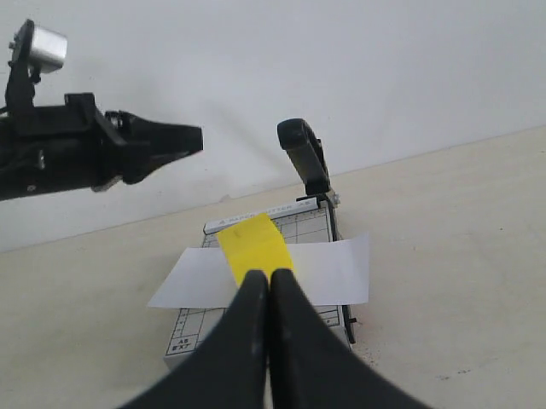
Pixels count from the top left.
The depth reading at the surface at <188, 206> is 74.9 cm.
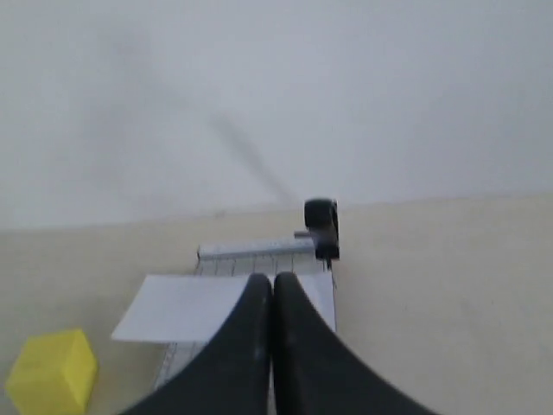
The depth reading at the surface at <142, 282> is 62.3 cm.
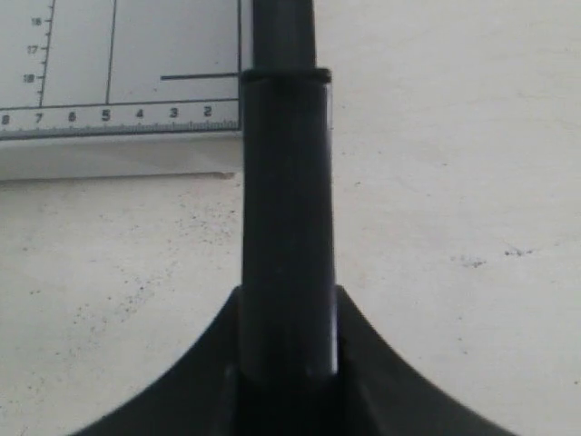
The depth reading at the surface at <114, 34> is 13.7 cm.
